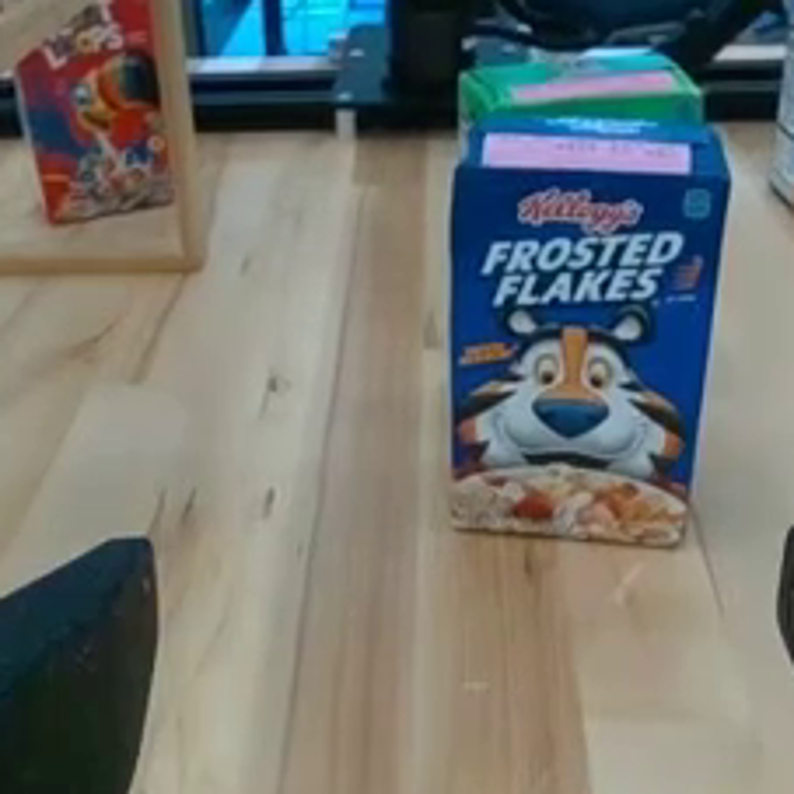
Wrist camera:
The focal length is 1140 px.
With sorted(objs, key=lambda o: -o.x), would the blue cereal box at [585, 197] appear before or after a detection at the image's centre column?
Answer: before
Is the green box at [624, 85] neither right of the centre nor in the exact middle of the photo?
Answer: no
